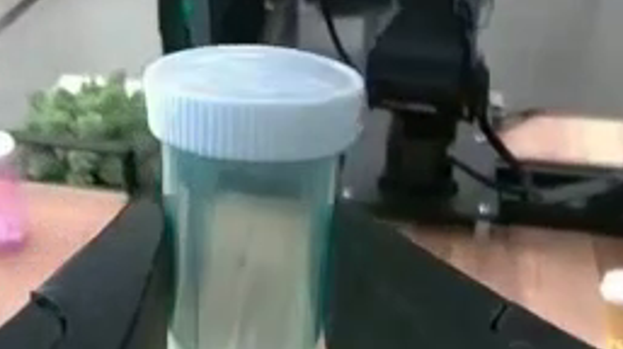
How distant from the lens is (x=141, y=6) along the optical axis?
3136 mm

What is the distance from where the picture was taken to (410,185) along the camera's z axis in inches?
26.41

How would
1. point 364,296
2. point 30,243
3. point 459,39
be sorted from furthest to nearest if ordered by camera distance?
point 459,39, point 30,243, point 364,296

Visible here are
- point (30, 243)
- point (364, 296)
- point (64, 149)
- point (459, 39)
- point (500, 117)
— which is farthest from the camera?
point (500, 117)

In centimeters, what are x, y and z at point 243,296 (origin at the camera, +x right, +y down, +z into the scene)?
(-0.9, 1.5, 10.0)

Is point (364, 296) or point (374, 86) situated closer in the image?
point (364, 296)

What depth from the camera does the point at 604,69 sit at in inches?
106.79

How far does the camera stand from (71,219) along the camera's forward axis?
42.7 centimetres

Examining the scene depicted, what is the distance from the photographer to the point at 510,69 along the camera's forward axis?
271.2cm

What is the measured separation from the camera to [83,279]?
7.8 cm

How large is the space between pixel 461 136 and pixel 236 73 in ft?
2.051

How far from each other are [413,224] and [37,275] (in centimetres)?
35.5

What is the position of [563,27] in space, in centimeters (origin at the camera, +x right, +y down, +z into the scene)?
(89.3, -53.6, 296.6)

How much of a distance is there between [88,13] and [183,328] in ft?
10.388

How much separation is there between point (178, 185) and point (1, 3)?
341.4 centimetres

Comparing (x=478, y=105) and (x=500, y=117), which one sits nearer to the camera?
(x=478, y=105)

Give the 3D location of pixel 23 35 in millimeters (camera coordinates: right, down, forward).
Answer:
(-1127, -542, 2914)

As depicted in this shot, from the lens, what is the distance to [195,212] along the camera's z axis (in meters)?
0.097

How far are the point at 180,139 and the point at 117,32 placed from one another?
2961 mm

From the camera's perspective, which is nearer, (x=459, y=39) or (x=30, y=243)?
(x=30, y=243)

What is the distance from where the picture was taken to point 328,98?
0.307 feet

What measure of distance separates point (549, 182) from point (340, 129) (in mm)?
611

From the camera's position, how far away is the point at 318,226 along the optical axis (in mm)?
101
